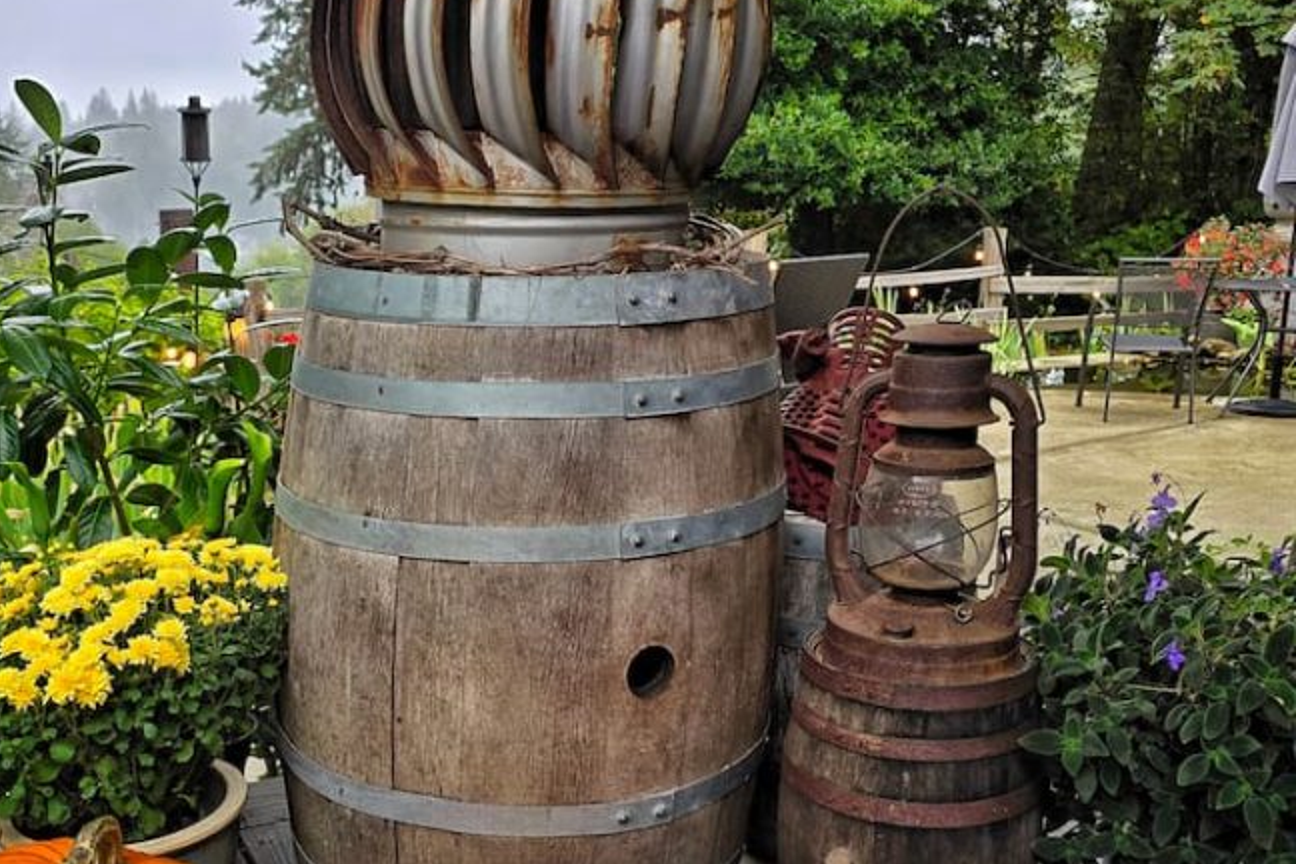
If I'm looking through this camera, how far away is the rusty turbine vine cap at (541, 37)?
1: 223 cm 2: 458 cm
1
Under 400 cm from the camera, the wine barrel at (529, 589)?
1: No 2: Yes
2
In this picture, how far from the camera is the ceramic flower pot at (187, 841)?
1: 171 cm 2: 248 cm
2
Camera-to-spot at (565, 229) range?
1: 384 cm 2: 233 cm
2
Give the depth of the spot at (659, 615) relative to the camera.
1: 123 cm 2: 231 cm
2
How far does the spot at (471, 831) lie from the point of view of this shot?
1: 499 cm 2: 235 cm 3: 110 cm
2
